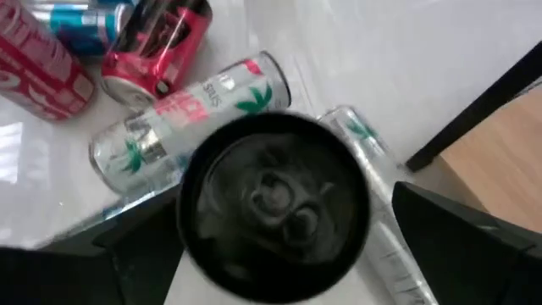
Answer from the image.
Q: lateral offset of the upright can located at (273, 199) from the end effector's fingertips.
Left 0.9 cm
